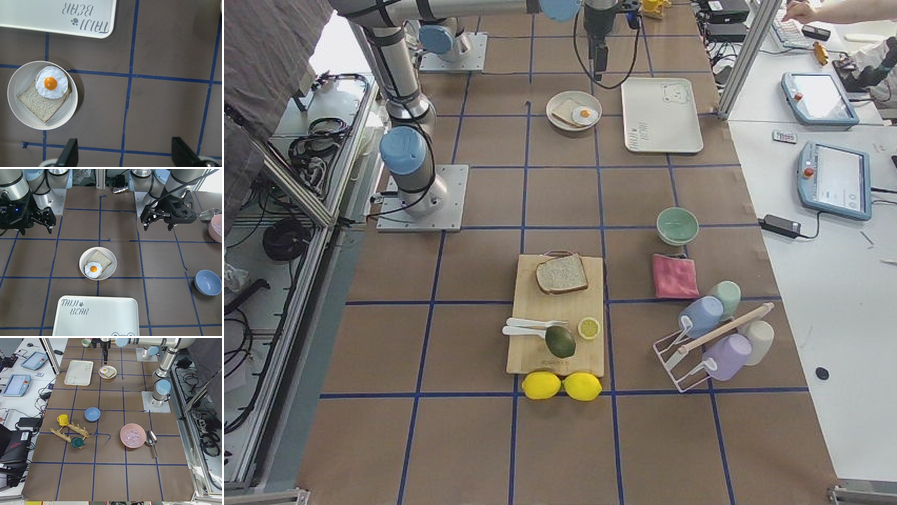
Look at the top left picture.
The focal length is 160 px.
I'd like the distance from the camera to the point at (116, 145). It's about 51.0 cm away.
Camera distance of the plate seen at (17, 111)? It's 47.1 cm away.
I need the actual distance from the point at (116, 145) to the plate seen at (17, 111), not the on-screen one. Somewhere around 31.5 cm.
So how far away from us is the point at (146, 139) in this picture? Roughly 50.7 cm.
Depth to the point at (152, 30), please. Around 45.7 cm.
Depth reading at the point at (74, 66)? Roughly 47.3 cm from the viewpoint.
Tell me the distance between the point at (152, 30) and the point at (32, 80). I'd say 37.8 cm.
